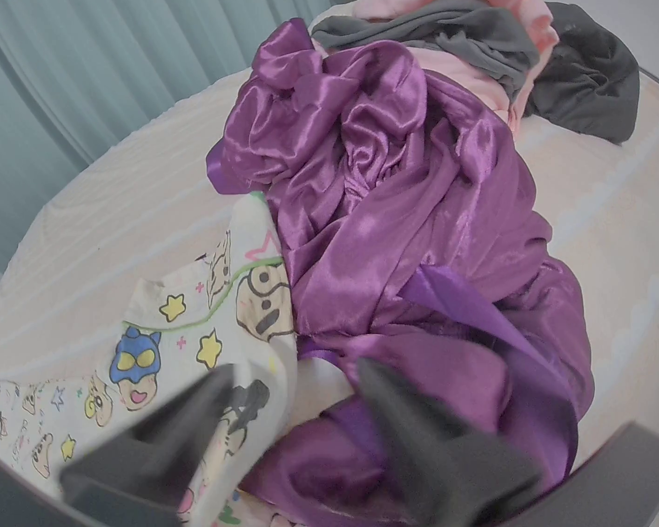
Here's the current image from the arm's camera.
- the spot at pixel x=347, y=143 camera depth: 12.1 cm
- the spot at pixel x=347, y=143 ↔ the spot at pixel x=203, y=75 distance: 126.7 cm
- the spot at pixel x=298, y=35 depth (from camera): 12.7 cm
- lens-to-spot at pixel x=166, y=105 distance: 87.9 cm
- real distance the spot at pixel x=125, y=356 to the spot at pixel x=298, y=35: 25.1 cm
- lens-to-spot at pixel x=203, y=75 distance: 85.3 cm
